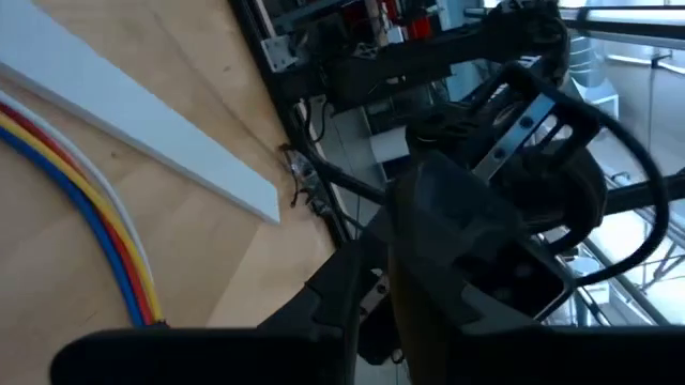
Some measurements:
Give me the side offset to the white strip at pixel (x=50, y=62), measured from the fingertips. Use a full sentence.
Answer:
Measured sideways from the fingers, the position of the white strip at pixel (x=50, y=62) is 181 millimetres to the left.
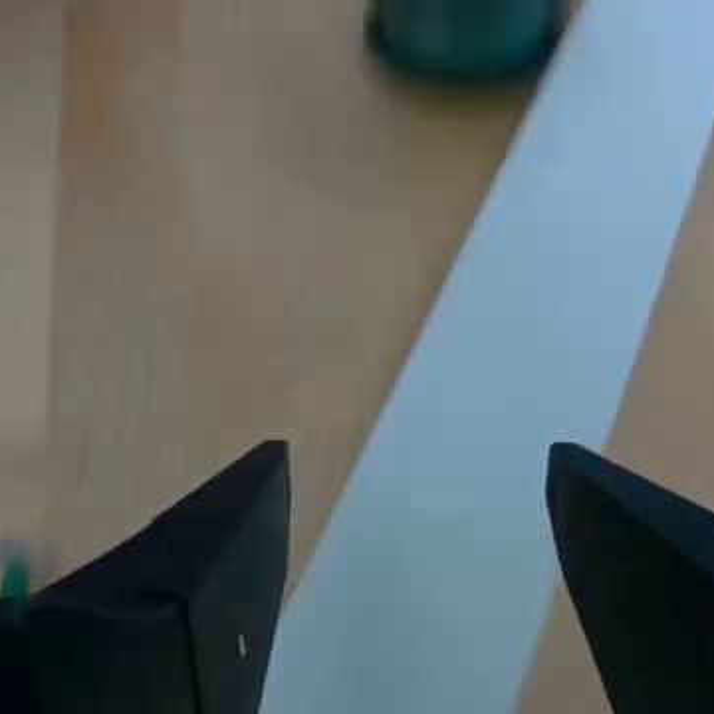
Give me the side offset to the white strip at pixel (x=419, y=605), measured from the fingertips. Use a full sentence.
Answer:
Measured sideways from the fingers, the position of the white strip at pixel (x=419, y=605) is 5 millimetres to the right.
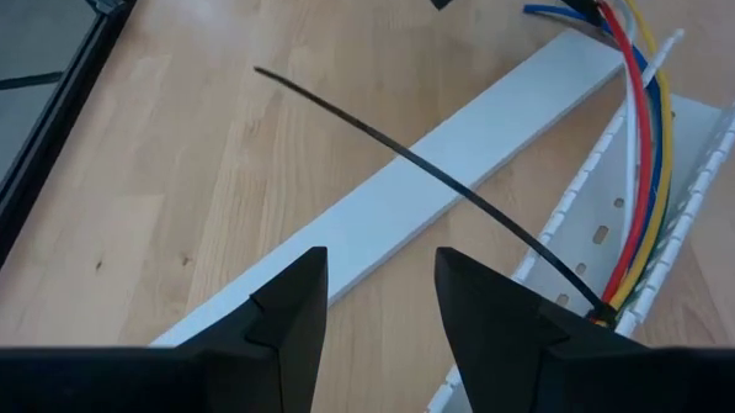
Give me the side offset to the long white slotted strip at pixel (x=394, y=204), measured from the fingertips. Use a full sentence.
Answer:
Measured sideways from the fingers, the position of the long white slotted strip at pixel (x=394, y=204) is 19 millimetres to the right.
